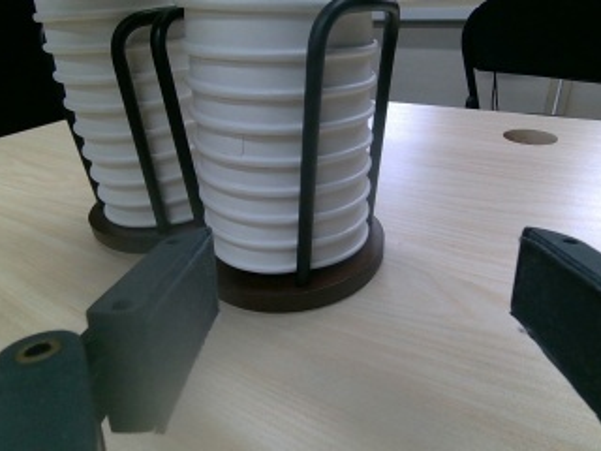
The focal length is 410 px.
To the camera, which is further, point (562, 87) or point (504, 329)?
point (562, 87)

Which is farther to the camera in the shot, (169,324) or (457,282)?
(457,282)

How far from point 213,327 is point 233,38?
0.124 metres

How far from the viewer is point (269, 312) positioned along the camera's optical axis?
0.198 metres

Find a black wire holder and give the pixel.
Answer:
(312, 141)

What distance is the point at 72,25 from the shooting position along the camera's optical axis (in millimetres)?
199

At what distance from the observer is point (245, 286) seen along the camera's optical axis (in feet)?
0.651

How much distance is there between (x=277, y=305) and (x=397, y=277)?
0.066m

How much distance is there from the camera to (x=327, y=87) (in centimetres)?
15.9

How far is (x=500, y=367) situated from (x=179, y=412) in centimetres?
12.6

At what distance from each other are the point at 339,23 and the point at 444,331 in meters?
0.135

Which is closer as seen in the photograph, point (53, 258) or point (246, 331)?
point (246, 331)

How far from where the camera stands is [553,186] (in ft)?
0.950

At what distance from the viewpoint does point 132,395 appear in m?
0.069

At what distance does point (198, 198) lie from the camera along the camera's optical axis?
21.6 centimetres

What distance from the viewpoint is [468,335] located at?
174 millimetres

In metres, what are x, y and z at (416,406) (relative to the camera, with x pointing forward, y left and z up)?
(0.147, -0.043, -0.067)

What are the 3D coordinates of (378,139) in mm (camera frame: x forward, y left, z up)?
(213, -41, 45)
